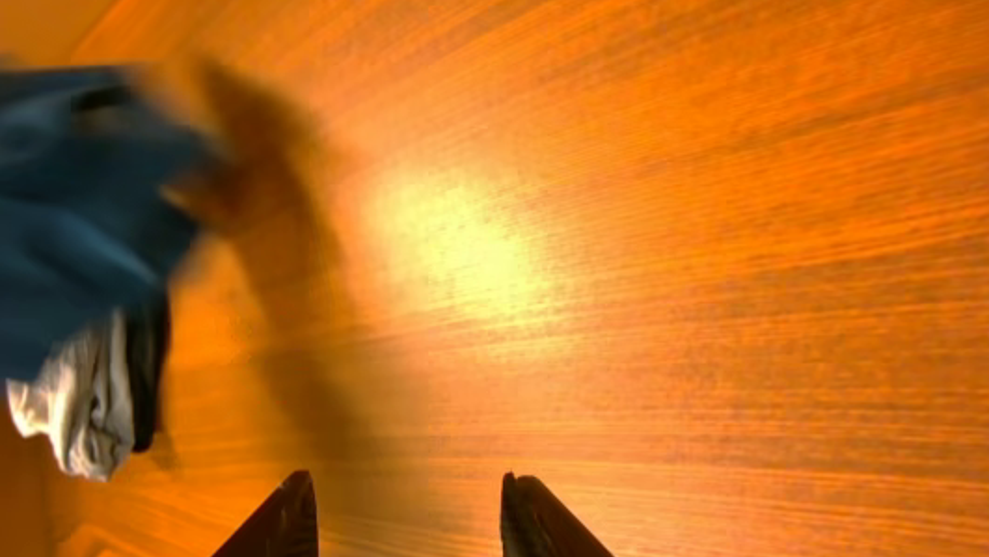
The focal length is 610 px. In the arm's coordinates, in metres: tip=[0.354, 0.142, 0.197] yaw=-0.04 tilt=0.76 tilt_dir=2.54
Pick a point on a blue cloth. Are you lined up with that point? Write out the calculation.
Blue cloth: pixel (0, 176)
Going straight down, the gripper lands at: (729, 343)
Gap right in the picture ≈ -0.368 m
Gap up in the picture ≈ 0.082 m
Picture right, in the arm's axes = (cos(yaw), sin(yaw)) = (cos(-0.04), sin(-0.04)) = (0.999, -0.040)
Picture up, in the arm's axes = (-sin(yaw), cos(yaw)) = (0.040, 0.999)
Move = gap right × picture right + gap up × picture up = -0.368 × (0.999, -0.040) + 0.082 × (0.040, 0.999) = (-0.364, 0.097) m
Goal = tip + move = (0.354, 0.142) + (-0.364, 0.097) = (-0.010, 0.239) m
Distance to move = √((-0.364)² + 0.097²) = 0.377 m
Lined up (within 0.02 m)? 0.377 ≥ 0.02, so no
